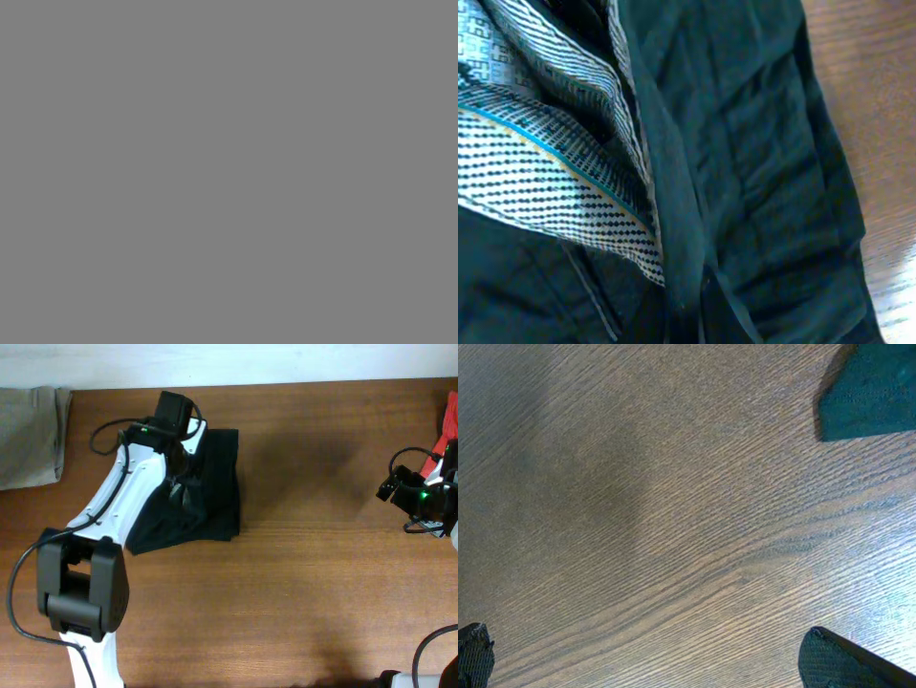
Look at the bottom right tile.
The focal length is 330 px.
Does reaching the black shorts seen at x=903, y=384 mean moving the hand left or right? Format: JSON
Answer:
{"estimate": "right"}
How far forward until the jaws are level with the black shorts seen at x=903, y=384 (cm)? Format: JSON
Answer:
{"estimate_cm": 12.6}
